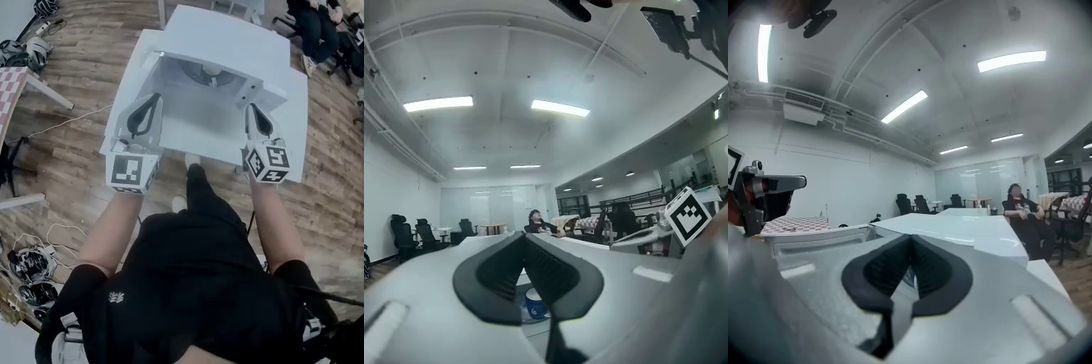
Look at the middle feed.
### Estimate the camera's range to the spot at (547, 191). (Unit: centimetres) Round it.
677 centimetres.

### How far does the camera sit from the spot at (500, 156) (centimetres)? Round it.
567 centimetres.

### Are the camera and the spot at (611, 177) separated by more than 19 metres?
No.

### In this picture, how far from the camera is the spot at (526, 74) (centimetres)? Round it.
206 centimetres.

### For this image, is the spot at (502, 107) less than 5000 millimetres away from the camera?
Yes.

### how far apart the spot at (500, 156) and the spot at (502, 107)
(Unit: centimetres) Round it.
308 centimetres.

